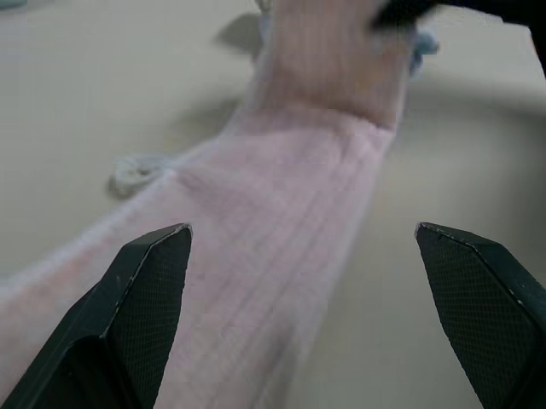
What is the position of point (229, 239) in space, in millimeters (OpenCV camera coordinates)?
(-21, 17, 168)

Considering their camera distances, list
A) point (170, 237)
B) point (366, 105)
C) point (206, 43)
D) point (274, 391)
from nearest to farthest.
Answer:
1. point (170, 237)
2. point (274, 391)
3. point (366, 105)
4. point (206, 43)

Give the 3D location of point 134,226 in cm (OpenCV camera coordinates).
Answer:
(-6.9, 1.0, 16.7)

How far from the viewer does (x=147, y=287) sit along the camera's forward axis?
0.069 metres

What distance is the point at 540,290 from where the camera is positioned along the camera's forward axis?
0.202 ft

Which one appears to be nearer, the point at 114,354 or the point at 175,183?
the point at 114,354

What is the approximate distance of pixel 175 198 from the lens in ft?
0.606

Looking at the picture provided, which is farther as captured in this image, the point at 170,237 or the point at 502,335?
the point at 170,237

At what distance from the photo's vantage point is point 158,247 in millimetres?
77

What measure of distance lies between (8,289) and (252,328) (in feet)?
0.342

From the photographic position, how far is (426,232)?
9.5 centimetres

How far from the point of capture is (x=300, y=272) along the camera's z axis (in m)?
0.158

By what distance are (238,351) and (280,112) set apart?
175mm

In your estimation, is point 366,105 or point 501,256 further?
point 366,105

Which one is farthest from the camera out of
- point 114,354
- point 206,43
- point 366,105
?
point 206,43

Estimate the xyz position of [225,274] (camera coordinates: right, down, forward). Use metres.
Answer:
(-0.022, 0.031, 0.153)

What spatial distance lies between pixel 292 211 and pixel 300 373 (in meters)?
0.084

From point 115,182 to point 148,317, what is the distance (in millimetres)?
146

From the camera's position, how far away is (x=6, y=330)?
12.8cm

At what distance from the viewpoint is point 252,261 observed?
0.524 ft

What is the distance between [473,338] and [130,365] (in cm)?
7.1

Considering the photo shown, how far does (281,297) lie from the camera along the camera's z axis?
148mm
